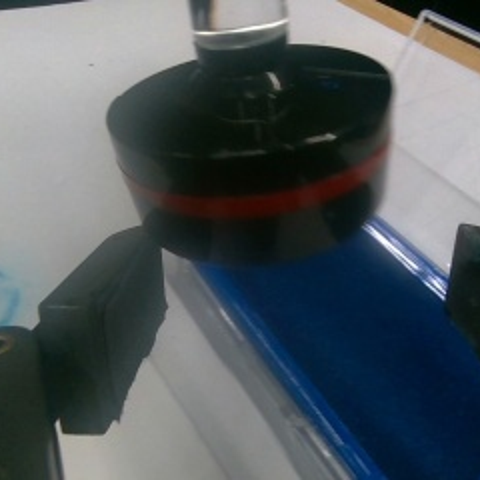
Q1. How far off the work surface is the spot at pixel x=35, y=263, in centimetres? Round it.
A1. 0cm.

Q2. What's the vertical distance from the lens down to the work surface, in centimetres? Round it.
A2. 15cm.

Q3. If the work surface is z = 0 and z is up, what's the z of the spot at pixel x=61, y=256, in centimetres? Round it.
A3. 0cm.

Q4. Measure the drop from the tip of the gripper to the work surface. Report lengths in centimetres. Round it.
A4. 6cm.

